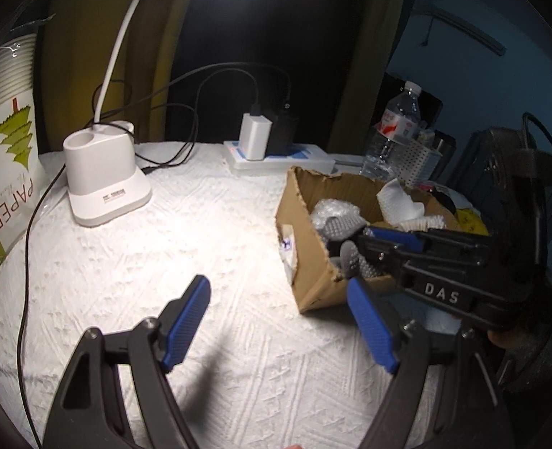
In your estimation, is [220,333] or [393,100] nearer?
[220,333]

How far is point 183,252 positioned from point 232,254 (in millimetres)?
46

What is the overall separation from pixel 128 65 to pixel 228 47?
1.261ft

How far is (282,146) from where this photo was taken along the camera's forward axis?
0.318 m

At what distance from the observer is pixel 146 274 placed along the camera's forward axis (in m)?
0.157

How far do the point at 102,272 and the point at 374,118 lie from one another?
73.65 inches

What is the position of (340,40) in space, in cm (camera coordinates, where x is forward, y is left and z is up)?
(65.6, -26.8, 76.6)

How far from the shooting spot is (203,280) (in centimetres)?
10.8

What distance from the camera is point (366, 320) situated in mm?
88

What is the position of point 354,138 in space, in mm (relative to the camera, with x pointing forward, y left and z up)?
(1024, -405, 438)

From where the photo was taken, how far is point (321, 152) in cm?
39.7

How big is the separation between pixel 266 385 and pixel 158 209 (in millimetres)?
196

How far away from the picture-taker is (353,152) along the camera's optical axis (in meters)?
1.094

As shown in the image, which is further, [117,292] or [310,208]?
[310,208]

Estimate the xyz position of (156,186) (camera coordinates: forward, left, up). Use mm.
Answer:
(240, 146, 46)

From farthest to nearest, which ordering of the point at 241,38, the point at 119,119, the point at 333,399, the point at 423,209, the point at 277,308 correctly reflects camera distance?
the point at 241,38, the point at 119,119, the point at 423,209, the point at 277,308, the point at 333,399

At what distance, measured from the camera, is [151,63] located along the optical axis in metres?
0.282

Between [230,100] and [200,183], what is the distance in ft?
1.769

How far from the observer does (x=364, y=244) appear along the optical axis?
0.160 metres

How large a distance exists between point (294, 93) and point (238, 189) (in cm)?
69.4

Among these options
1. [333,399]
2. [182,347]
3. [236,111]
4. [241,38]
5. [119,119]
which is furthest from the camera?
[236,111]

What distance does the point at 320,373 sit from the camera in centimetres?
13.7

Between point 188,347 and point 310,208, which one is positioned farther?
point 310,208
